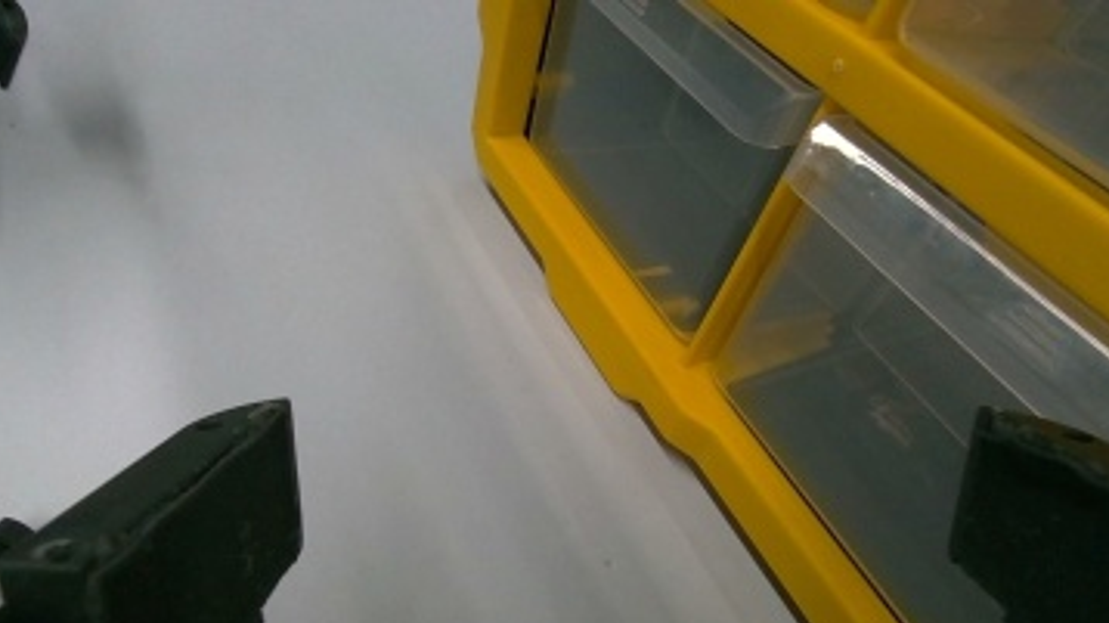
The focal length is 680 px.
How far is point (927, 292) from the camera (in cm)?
12.1
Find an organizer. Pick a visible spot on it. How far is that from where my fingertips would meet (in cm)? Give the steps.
Where the fingertips would meet: pixel (609, 411), depth ≈ 11.2 cm
Organizer: pixel (937, 274), depth ≈ 12.1 cm
Forward = object depth - fingertip depth = 12.1 - 11.2 = 0.9 cm
Right of the fingertips ≈ 6.0 cm
Down from the fingertips ≈ -2.4 cm
Total distance = √(forward² + right² + down²) = √(0.9² + 6.0² + (-2.4)²) = 6.5 cm
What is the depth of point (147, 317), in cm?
19.6
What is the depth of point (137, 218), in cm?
22.1
